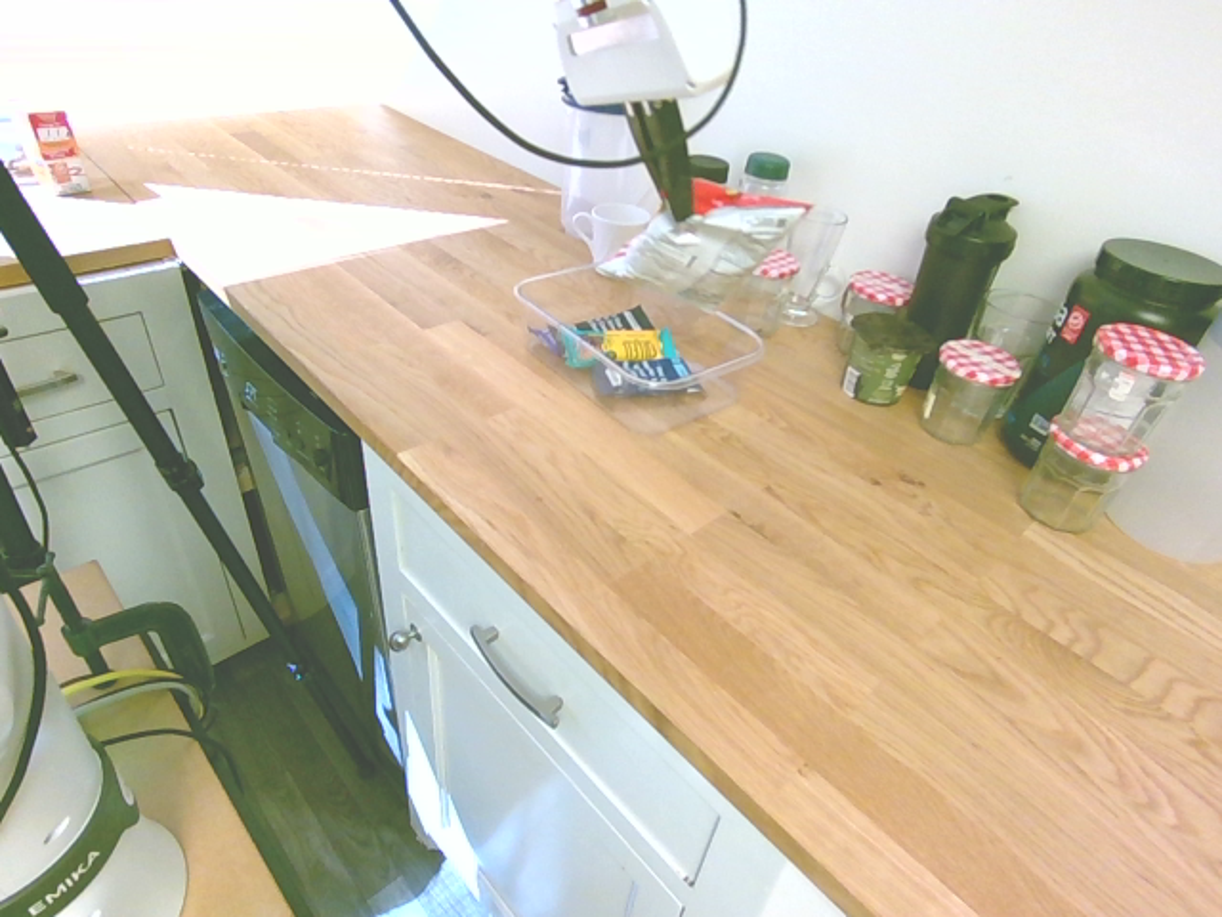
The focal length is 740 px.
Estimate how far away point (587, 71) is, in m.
0.599
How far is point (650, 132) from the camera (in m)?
0.577
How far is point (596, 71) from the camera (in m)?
0.585
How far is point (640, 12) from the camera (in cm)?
49.5
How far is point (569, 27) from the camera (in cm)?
58.5
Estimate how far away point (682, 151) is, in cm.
58.8
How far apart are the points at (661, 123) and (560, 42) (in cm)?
12.7
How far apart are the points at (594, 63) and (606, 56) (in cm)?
2.4
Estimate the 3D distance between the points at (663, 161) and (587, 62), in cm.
10.2
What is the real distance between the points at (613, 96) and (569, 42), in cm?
6.8
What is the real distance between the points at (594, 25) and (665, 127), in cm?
8.9
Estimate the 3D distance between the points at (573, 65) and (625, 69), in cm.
8.9
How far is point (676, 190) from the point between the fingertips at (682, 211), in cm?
2.4
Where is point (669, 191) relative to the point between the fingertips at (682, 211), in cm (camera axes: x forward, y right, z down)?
-2.3, -1.3, -0.8
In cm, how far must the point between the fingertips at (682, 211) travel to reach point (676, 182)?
2.9
